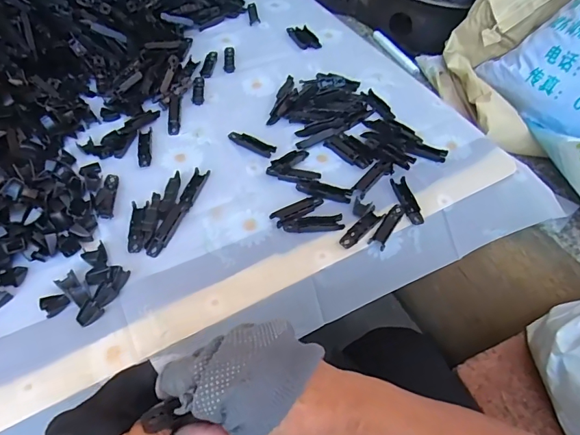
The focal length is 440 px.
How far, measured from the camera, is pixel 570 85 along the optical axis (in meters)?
0.661

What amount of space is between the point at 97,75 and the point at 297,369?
521 mm

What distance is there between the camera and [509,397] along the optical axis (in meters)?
0.542

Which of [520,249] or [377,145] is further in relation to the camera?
[520,249]

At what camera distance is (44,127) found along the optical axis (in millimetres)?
543

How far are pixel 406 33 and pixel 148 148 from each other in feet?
1.979

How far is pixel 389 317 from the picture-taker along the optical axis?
0.992 metres

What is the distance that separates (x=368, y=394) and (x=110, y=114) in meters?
0.480

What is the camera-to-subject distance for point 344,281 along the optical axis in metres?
0.464

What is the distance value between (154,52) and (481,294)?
2.178 feet

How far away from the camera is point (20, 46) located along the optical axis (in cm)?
56.4

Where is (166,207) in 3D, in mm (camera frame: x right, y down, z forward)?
(-135, -11, 482)

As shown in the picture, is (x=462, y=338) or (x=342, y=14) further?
(x=342, y=14)

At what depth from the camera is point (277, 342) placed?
0.300 metres

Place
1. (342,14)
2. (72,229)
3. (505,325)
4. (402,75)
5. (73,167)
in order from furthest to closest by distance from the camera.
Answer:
(342,14) > (505,325) > (402,75) > (73,167) > (72,229)

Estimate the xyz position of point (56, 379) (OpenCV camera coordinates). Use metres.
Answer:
(-0.200, 0.138, 0.375)

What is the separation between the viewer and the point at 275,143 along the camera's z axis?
57.0 centimetres

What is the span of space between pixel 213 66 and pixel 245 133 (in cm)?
15.6

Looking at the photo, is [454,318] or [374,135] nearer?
[374,135]

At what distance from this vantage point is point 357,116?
1.967ft

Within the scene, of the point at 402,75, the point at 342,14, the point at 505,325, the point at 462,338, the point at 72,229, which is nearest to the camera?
the point at 72,229

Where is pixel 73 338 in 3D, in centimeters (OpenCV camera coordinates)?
(-19.7, 11.0, 39.9)

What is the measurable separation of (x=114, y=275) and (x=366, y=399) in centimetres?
27.0
